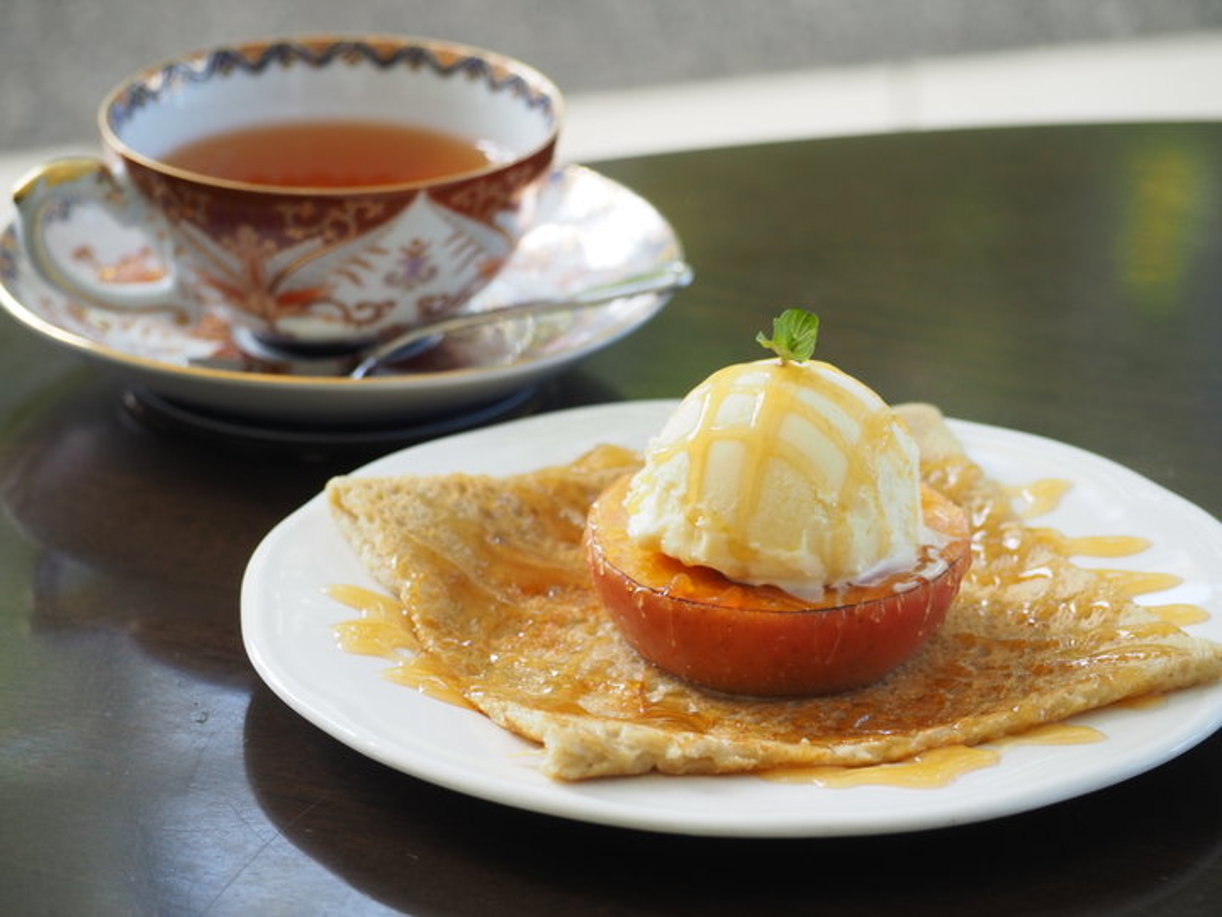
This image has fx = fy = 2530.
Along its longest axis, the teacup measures 12.1 centimeters.
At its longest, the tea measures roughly 7.6 centimeters.
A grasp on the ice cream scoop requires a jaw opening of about 4.7 centimeters.
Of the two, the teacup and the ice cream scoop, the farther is the teacup.
